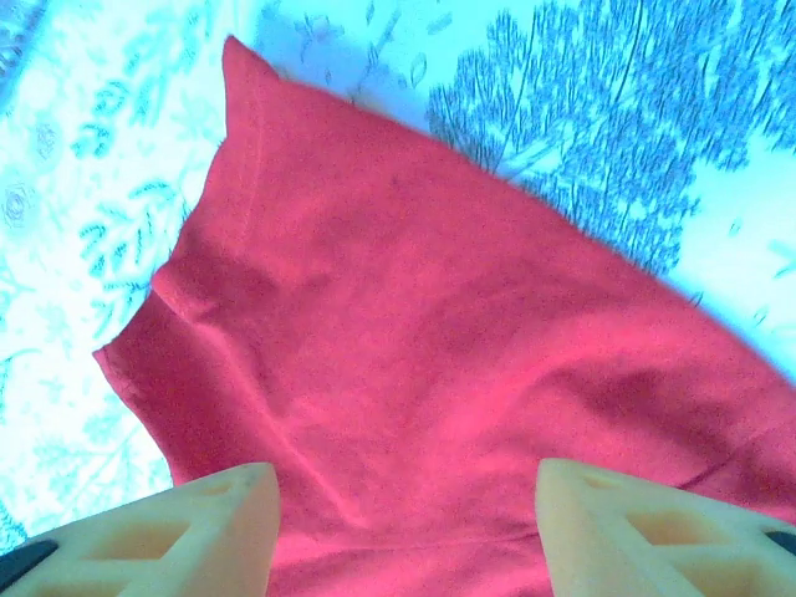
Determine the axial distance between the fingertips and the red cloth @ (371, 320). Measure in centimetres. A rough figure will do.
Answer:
9 cm.
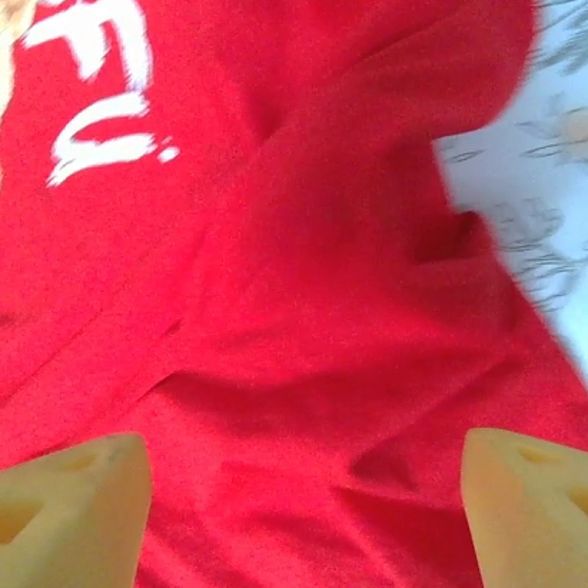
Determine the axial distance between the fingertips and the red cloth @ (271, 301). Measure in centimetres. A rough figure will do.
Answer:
8 cm.
